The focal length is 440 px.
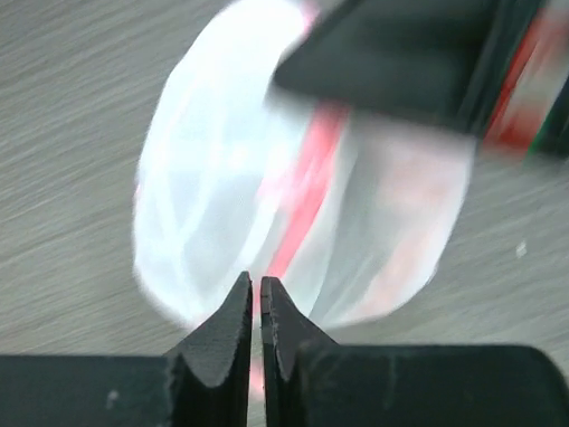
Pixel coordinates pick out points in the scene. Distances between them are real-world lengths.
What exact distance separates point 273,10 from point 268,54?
1.8 cm

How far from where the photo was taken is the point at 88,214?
36.2 centimetres

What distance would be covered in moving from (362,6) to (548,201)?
252 millimetres

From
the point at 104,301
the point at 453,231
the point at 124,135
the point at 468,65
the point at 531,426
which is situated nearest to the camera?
the point at 531,426

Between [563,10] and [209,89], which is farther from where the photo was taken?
[209,89]

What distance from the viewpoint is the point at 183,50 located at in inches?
14.79

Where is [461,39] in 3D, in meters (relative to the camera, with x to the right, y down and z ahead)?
(0.040, -0.040, 0.103)

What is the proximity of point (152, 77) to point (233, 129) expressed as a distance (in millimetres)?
236

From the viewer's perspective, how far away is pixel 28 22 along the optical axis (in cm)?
40.5

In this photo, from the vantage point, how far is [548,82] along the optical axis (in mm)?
74

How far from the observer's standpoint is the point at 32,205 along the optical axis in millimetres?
371

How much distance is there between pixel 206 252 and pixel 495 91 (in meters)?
0.126

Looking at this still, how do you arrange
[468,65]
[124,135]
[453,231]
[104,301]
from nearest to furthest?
[468,65]
[453,231]
[104,301]
[124,135]

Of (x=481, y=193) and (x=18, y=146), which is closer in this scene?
(x=481, y=193)

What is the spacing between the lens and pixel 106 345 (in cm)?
34.0

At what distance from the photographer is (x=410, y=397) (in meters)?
0.032

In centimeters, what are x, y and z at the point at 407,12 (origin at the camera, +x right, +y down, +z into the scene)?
(3.2, -5.2, 11.6)

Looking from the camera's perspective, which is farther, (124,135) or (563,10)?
(124,135)

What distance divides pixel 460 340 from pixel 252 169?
217mm

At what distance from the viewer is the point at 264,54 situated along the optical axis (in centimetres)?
16.7

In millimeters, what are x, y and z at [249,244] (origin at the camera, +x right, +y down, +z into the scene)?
(-14, 12, 171)

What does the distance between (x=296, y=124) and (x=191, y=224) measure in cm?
6.3

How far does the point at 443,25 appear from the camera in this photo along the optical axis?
0.108 m
